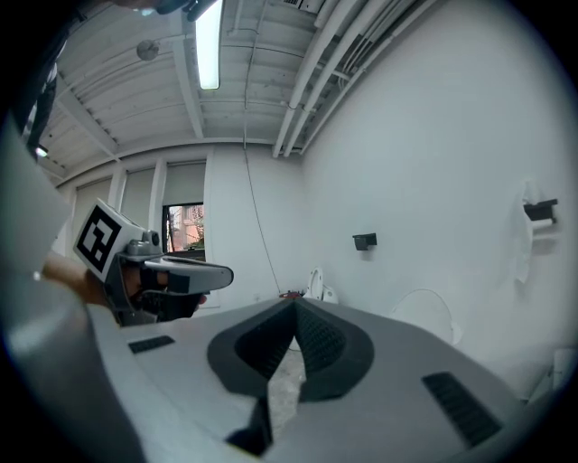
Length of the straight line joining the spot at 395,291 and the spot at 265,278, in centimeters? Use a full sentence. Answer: In the real scene, the spot at 395,291 and the spot at 265,278 are separated by 154 centimeters, point to point.
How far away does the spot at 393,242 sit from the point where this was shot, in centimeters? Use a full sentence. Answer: The range from the camera to the spot at 393,242 is 88 centimeters.
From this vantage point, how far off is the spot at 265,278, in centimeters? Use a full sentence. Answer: The depth of the spot at 265,278 is 184 centimeters.
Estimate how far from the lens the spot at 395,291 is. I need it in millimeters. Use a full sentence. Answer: From the viewpoint of this photo, the spot at 395,291 is 851 millimeters away.
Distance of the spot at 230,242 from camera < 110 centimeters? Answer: no
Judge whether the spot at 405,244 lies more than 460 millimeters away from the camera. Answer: yes
